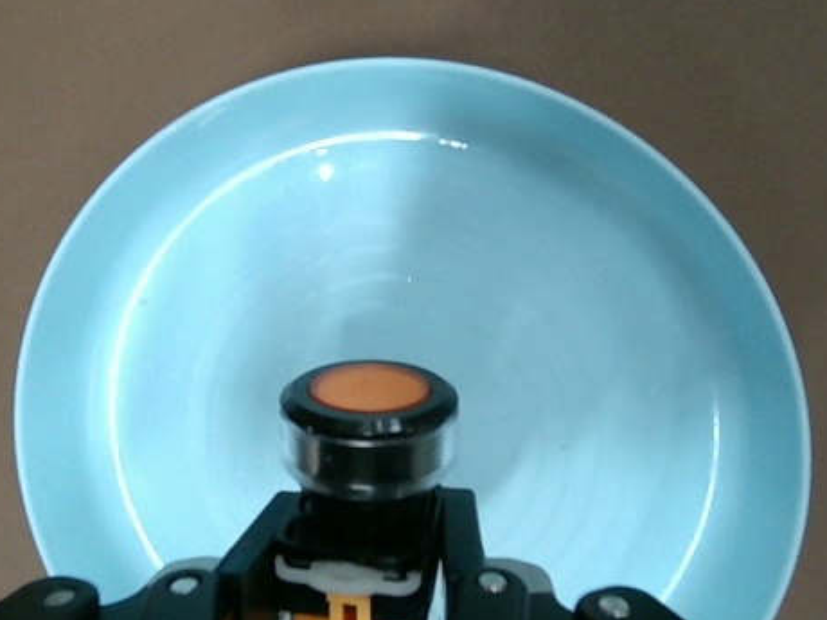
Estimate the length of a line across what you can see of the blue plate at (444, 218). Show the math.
Real span: about 17.5 cm
Edge pixels: (33, 308), (801, 379)
Span in pixels = sqrt((801 - 33)^2 + (379 - 308)^2) = 771 px
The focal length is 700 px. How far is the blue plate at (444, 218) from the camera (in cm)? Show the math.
Distance from the camera = focal length * real span / span in pixels = 700 * 17.5 / 771 = 15.9 cm
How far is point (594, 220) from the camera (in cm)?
15.7
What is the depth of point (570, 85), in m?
0.161
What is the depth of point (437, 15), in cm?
16.2
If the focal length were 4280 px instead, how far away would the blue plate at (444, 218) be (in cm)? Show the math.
Distance from the camera = focal length * real span / span in pixels = 4280 * 17.5 / 771 = 97.1 cm
